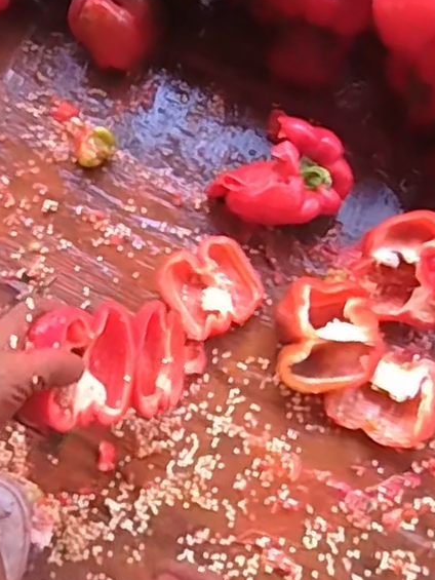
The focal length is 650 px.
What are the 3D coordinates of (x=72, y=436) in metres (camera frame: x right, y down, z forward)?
(-0.124, 0.125, 0.552)

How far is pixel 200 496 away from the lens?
1.802 feet

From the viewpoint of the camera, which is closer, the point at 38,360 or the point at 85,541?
the point at 38,360

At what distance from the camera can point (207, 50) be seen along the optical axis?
0.73 metres

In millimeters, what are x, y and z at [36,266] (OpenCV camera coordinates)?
(-167, -22, 593)

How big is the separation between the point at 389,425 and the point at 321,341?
9.4 cm

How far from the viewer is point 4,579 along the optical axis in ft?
1.60

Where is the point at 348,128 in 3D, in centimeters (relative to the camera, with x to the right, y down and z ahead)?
(14.6, -18.0, 73.3)

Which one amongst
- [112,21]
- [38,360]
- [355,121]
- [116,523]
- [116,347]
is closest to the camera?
[38,360]

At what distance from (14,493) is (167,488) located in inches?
4.96

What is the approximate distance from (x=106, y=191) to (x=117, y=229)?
0.132 feet

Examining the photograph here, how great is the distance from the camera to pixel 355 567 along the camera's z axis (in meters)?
0.54

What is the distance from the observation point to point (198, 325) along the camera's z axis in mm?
569

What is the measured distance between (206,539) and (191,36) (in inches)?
20.48

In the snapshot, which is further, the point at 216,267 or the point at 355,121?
the point at 355,121

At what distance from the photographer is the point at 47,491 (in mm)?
541

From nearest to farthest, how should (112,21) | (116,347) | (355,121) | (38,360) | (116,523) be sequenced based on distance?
(38,360) < (116,347) < (116,523) < (112,21) < (355,121)

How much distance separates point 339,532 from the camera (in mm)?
548

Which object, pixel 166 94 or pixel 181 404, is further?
pixel 166 94

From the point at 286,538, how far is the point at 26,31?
21.82 inches

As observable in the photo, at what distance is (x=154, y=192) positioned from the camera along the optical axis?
62.2cm

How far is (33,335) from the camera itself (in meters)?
0.44

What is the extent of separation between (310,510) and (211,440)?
0.10m
